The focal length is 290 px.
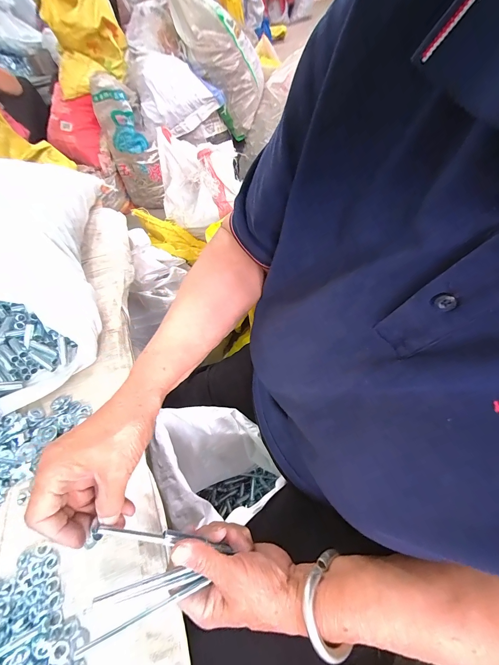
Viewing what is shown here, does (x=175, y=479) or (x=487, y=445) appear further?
(x=175, y=479)

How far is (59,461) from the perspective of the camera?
0.731ft

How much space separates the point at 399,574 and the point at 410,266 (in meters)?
0.265

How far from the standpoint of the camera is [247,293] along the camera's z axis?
0.334m

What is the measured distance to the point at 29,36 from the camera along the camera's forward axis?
164.7 centimetres

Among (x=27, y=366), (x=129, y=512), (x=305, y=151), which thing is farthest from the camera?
(x=27, y=366)

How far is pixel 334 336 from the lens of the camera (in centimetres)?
23.9

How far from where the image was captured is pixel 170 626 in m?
0.266

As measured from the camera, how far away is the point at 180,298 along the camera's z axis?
31.6 cm

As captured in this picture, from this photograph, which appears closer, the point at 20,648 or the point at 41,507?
the point at 41,507

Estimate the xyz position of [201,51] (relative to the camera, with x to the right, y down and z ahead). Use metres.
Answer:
(-0.205, -1.200, 1.222)

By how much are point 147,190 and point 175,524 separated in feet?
4.942

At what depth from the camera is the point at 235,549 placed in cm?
28.9

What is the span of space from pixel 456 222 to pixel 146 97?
5.406 feet

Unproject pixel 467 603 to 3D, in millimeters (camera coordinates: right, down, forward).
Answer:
(169, 210, 222)

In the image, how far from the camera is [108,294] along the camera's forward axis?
0.518 m

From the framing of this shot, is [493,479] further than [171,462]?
No

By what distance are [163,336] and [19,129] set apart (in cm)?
170.6

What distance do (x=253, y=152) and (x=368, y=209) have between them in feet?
4.849

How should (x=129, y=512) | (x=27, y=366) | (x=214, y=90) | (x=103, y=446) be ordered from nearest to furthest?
(x=103, y=446) < (x=129, y=512) < (x=27, y=366) < (x=214, y=90)

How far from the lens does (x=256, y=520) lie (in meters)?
0.394

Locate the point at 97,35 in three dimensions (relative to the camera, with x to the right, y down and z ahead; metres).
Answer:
(-0.639, -1.246, 1.199)

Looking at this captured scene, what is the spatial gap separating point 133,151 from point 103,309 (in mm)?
1148
